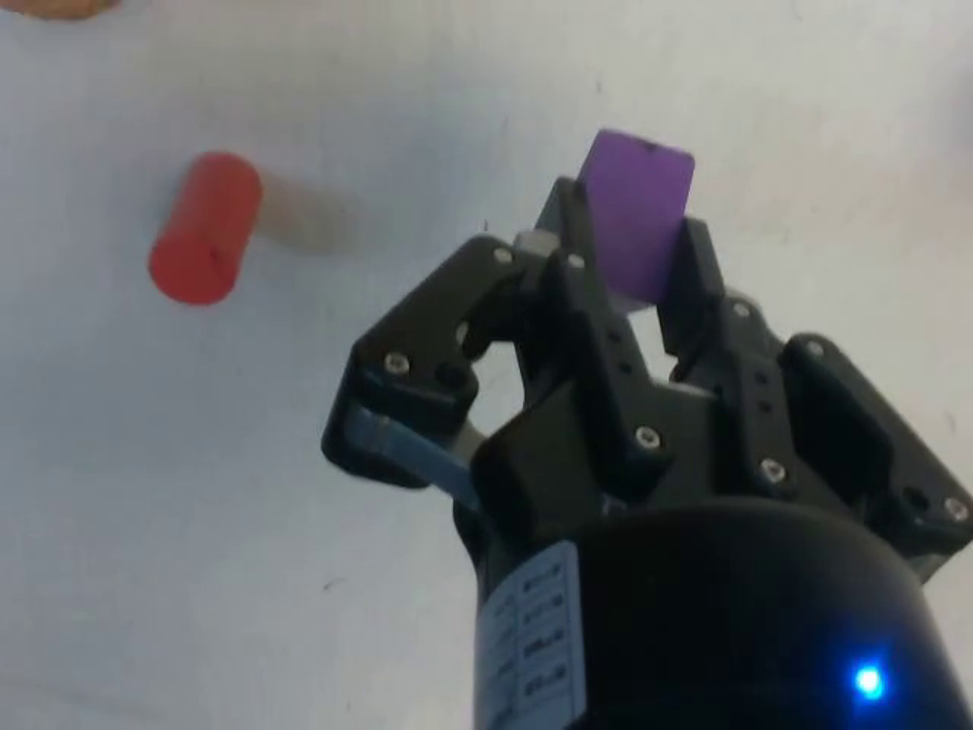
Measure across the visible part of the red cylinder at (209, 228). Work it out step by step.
Actual size ≈ 2.6 cm
Opposite edges: (172, 216), (247, 241)
Apparent size = √((247 - 172)² + (241 - 216)²) = 79 px
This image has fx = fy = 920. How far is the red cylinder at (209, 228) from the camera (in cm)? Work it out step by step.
Distance from the camera = focal length × actual size / apparent size = 920 × 2.6 / 79 = 30.3 cm
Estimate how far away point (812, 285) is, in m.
0.399
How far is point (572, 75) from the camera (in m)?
0.338
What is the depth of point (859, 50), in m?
0.335
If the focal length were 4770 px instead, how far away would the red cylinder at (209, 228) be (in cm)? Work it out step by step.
Distance from the camera = focal length × actual size / apparent size = 4770 × 2.6 / 79 = 157.0 cm
